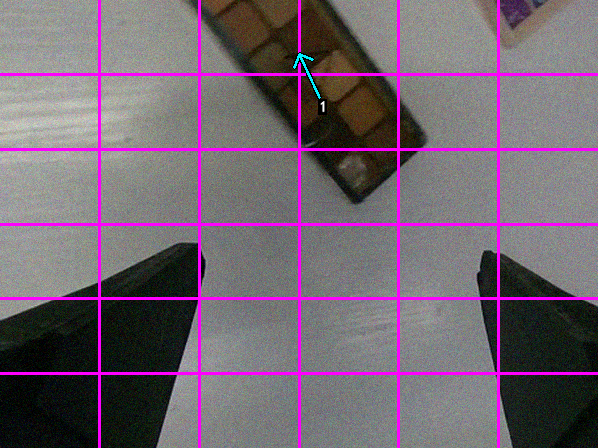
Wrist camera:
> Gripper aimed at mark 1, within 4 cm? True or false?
true
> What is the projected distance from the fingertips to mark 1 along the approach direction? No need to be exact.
12 cm
